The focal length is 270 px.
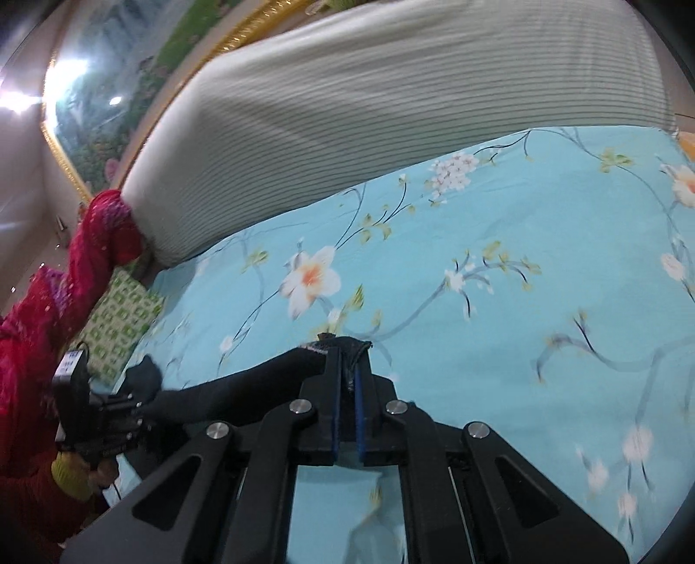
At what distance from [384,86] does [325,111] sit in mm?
89

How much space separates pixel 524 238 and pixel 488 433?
0.20 metres

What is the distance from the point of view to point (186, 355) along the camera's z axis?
41.2 cm

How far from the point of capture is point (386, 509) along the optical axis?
12.8 centimetres

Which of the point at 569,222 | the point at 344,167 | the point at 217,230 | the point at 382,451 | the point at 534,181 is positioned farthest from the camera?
the point at 217,230

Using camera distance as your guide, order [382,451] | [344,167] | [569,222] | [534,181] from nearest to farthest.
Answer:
[382,451], [569,222], [534,181], [344,167]

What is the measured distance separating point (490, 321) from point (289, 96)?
14.84 inches

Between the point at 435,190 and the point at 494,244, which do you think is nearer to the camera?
the point at 494,244

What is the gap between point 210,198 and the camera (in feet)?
1.57

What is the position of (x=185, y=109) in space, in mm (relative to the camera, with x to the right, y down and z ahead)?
(-296, -326, 344)

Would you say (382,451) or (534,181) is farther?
(534,181)

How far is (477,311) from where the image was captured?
192mm

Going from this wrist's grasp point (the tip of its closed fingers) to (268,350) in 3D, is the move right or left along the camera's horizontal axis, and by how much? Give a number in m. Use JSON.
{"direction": "left", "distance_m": 0.097}

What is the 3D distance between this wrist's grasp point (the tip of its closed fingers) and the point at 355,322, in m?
0.14

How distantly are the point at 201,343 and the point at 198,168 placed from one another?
0.33 m

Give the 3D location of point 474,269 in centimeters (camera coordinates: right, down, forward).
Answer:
(11.3, -1.5, 21.6)

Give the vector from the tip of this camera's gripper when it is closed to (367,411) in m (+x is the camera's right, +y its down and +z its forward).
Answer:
(0.006, 0.002, -0.053)

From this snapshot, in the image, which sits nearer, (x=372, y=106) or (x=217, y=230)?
(x=372, y=106)

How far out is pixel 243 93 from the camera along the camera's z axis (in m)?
0.31

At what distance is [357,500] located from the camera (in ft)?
0.47

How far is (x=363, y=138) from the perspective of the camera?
1.081 feet

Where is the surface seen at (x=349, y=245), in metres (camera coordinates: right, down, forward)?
(0.004, -0.051, 0.337)

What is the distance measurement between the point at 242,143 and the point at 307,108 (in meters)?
0.13

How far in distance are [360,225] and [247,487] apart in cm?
32.6

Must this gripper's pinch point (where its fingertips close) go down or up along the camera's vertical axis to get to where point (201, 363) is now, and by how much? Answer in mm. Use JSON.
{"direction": "down", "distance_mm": 88}

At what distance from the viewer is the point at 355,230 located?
344mm

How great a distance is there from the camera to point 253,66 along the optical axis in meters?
0.29
